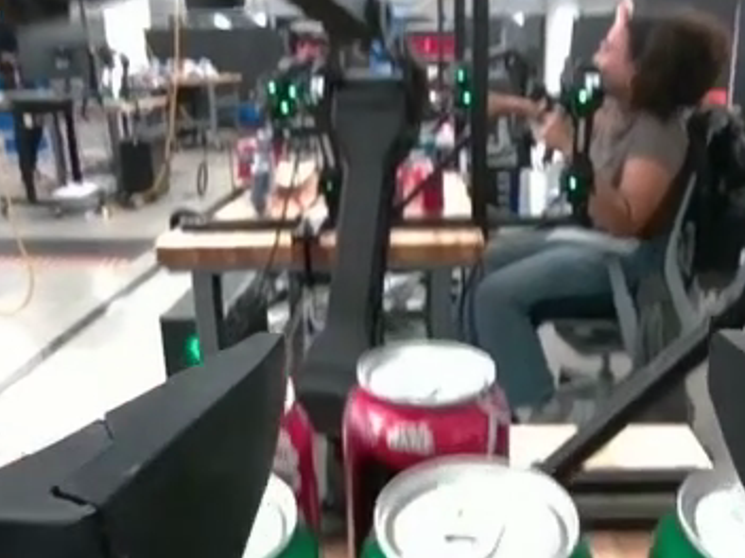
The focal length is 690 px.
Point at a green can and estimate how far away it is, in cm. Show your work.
Position in the image: (476, 516)
Opposite edges: (373, 518), (588, 549)
Apparent span = √((588 − 373)² + (549 − 518)²) = 217 px
True span ≈ 5.7 cm
Distance from the camera = focal length × true span ÷ apparent span = 690 × 5.7 ÷ 217 = 18.1 cm
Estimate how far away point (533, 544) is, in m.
0.17
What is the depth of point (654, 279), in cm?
181.3
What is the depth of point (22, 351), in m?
3.01
